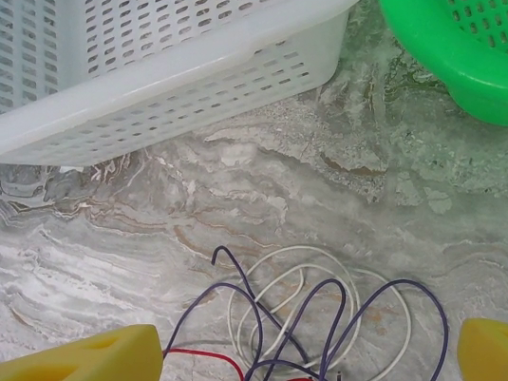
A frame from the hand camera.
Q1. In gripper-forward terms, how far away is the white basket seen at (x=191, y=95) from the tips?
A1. Looks like 11.2 cm.

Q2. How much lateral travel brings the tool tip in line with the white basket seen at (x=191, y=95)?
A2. Roughly 5.5 cm to the left.

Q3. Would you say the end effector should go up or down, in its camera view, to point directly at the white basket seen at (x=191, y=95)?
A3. Direction: up.

